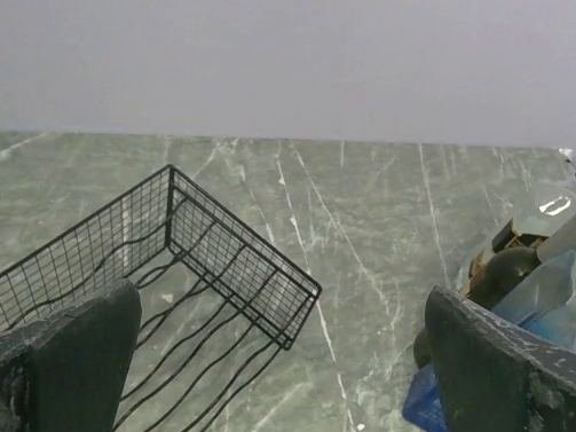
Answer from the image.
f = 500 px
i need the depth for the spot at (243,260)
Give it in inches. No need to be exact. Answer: About 25 inches
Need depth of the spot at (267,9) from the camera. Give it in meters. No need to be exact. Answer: About 0.63 meters
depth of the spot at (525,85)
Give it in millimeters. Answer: About 824 millimeters
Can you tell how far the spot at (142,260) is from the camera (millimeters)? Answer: About 595 millimeters
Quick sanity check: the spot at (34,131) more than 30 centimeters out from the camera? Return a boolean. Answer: True
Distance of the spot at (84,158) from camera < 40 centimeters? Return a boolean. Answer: False
